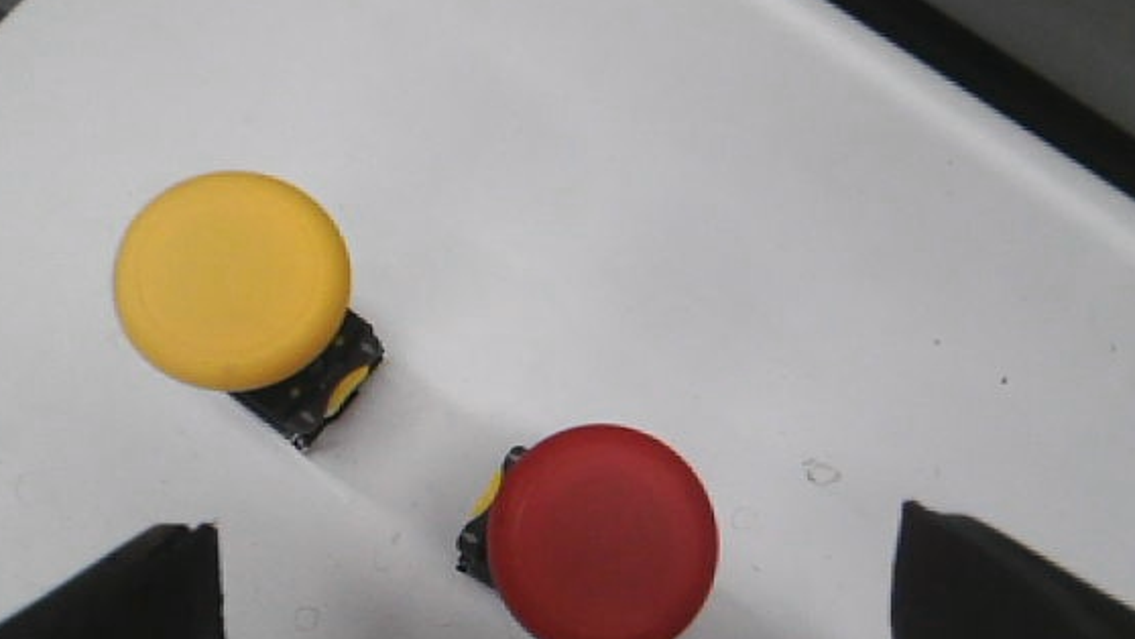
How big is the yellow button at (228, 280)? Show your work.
Real span ≈ 3.8 cm
Edges: (114, 280), (348, 280)
Span in the image = 348 - 114 = 234 px
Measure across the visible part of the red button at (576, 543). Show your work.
Real span ≈ 3.8 cm
Edges: (489, 543), (717, 543)
Span in the image = 717 - 489 = 228 px
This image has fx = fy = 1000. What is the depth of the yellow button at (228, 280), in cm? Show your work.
Depth = focal length × real span / span in the image = 1000 × 3.8 / 234 = 16.2 cm
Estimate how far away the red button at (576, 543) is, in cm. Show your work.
Depth = focal length × real span / span in the image = 1000 × 3.8 / 228 = 16.7 cm
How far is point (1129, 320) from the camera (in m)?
0.273
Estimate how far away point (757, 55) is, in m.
0.279
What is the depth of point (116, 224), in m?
0.244
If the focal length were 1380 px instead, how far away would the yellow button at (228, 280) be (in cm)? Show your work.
Depth = focal length × real span / span in the image = 1380 × 3.8 / 234 = 22.4 cm
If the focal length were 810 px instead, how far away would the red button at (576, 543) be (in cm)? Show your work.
Depth = focal length × real span / span in the image = 810 × 3.8 / 228 = 13.5 cm
